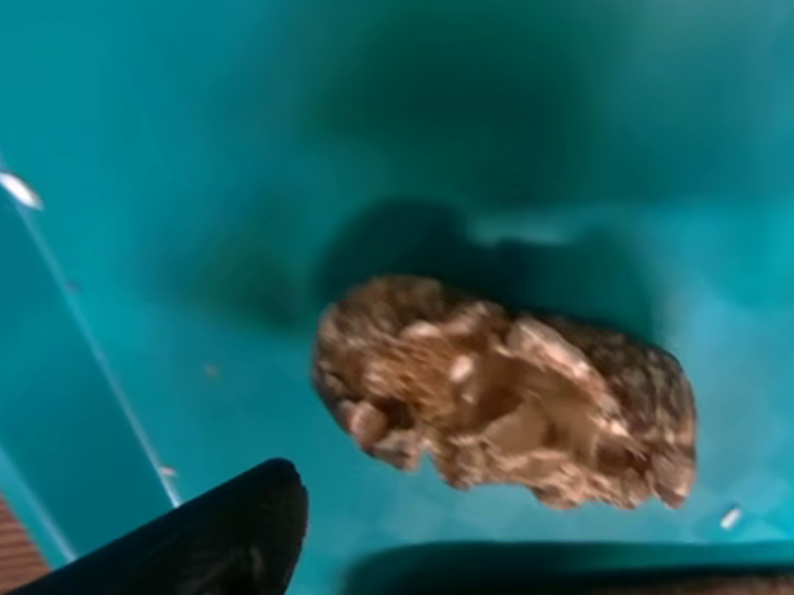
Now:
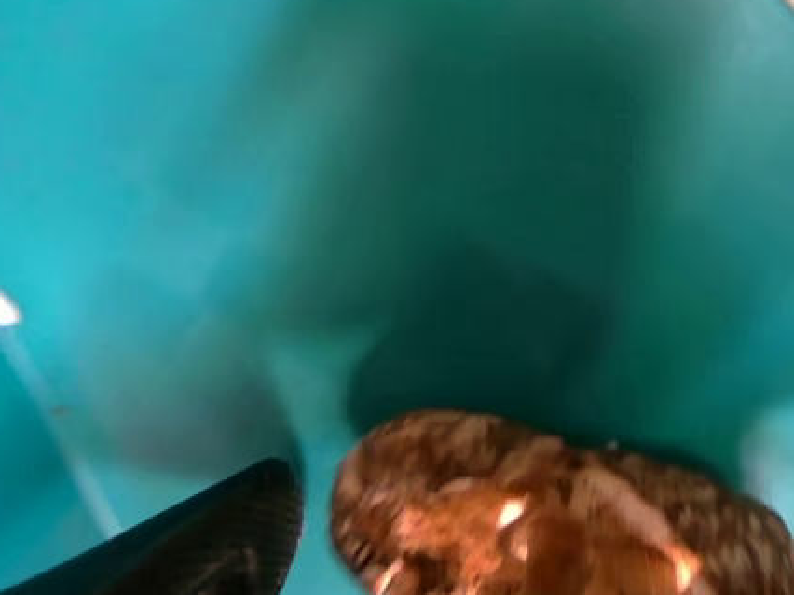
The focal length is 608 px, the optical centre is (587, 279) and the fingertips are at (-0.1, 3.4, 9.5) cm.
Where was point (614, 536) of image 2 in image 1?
[543, 373]
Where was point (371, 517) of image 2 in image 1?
[346, 359]
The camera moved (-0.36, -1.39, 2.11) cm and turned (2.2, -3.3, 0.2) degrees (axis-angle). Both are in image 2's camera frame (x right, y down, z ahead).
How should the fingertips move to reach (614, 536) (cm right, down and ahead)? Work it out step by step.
Same point in image 1: (543, 373)
Lens distortion: small
Corrected for the turn = (543, 373) rotated by (-2.2, 3.3, -0.2) degrees = (578, 397)
Parallax in y = 397 - 536 = -139 px
Pixels from centre = 397 - 279 = 118 px
Depth = (focal length * move down - pixels from centre * move ahead) / parallax = (608 * (-1.39) - 118 * 2.11) / (-139) = (-845.12 - 248.98) / (-139) = -1094.1 / (-139) = 7.9 cm
Right of the camera = (x - centre x) * depth / focal length = (614 - 587) * 7.9 / 608 = 0.4 cm
Down from the camera = (y - centre y) * depth / focal length = (536 - 279) * 7.9 / 608 = 3.3 cm
From the fingertips = (right, down, depth) - fingertips = (0.4, 3.3, 7.9) - (-0.1, 3.4, 9.5) = (0.5, -0.1, -1.6) cm
If I closed now, would that point be between the fingertips? yes
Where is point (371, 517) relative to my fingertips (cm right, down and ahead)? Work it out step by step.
Same point in image 1: (346, 359)
Lens distortion: small
Corrected for the turn = (346, 359) rotated by (-2.2, 3.3, -0.2) degrees = (385, 382)
Parallax in y = 382 - 517 = -135 px
Pixels from centre = 382 - 279 = 103 px
Depth = (focal length * move down - pixels from centre * move ahead) / parallax = (608 * (-1.39) - 103 * 2.11) / (-135) = (-845.12 - 217.33) / (-135) = -1062.45 / (-135) = 7.9 cm
Right of the camera = (x - centre x) * depth / focal length = (371 - 587) * 7.9 / 608 = -2.8 cm
Down from the camera = (y - centre y) * depth / focal length = (517 - 279) * 7.9 / 608 = 3.1 cm
From the fingertips = (right, down, depth) - fingertips = (-2.8, 3.1, 7.9) - (-0.1, 3.4, 9.5) = (-2.7, -0.3, -1.6) cm
If I closed now, would that point be between the fingertips? maybe
